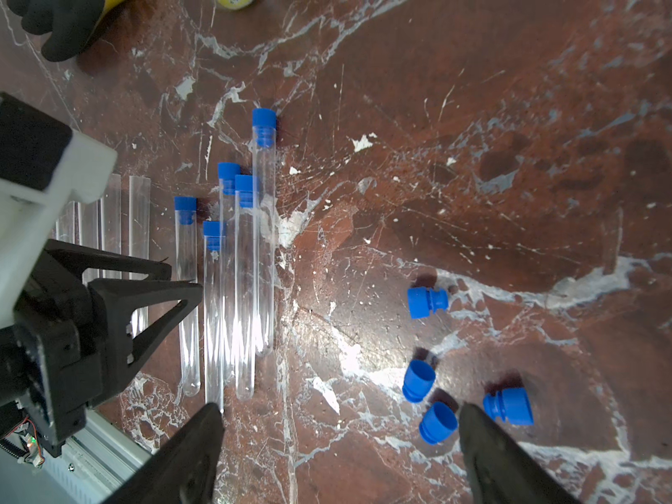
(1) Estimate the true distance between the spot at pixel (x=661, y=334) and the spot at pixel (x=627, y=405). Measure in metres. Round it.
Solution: My estimate is 0.03 m.
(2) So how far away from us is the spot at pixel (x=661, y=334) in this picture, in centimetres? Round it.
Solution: The spot at pixel (x=661, y=334) sits about 12 cm away.
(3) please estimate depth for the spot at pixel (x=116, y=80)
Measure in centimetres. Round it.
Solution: Depth: 26 cm.
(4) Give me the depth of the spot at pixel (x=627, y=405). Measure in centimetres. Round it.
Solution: I'd say 13 cm.
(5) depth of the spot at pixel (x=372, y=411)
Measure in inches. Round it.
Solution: 7 in from the camera.
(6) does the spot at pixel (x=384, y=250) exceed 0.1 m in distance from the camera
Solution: yes
